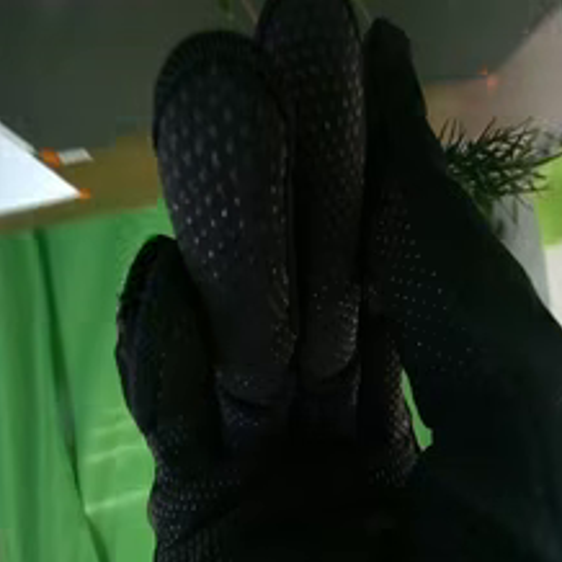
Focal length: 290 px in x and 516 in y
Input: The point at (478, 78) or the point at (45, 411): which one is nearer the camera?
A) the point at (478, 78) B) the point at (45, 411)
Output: A
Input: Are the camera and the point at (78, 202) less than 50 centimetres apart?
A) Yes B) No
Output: A
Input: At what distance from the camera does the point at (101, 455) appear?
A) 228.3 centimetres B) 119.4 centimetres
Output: B
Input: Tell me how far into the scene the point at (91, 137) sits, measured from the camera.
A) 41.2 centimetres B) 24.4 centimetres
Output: B
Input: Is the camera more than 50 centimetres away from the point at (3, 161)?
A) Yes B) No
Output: B
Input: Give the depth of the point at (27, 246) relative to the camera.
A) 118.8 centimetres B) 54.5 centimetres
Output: A
